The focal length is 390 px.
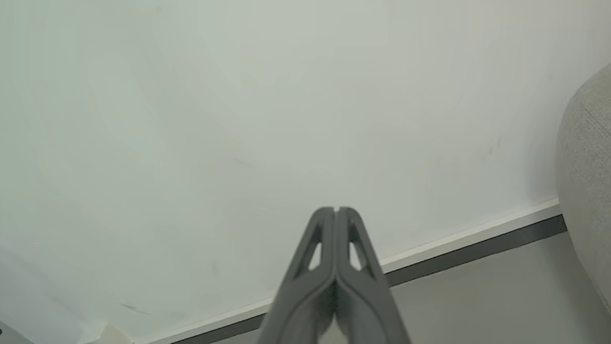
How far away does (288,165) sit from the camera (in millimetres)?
635

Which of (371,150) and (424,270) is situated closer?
(371,150)

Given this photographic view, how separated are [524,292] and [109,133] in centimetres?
70.6

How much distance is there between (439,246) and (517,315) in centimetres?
16.6

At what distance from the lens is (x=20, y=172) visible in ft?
2.39

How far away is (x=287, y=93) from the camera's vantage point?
0.57m

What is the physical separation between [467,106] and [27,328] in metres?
1.16

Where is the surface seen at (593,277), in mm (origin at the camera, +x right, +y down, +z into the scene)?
(322, 118, 401)

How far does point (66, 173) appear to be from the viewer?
2.331ft

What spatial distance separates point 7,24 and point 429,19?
577 mm

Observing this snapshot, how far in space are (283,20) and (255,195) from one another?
0.948ft

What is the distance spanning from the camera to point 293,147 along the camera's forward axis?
0.61m

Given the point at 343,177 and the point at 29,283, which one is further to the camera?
the point at 29,283

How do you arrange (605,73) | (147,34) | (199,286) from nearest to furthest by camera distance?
(605,73), (147,34), (199,286)

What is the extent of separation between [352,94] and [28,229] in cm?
70.2

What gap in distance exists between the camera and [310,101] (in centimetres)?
57.0

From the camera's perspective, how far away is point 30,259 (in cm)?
85.7

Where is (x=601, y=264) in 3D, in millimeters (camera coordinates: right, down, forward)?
(278, 86, 337)

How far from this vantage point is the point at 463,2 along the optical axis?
0.47 m

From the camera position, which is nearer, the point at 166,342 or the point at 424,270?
the point at 424,270

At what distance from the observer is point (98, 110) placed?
2.072ft

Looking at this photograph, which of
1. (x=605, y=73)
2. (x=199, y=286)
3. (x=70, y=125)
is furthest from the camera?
(x=199, y=286)

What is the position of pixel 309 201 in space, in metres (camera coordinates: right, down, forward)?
(0.006, 0.050, 0.666)
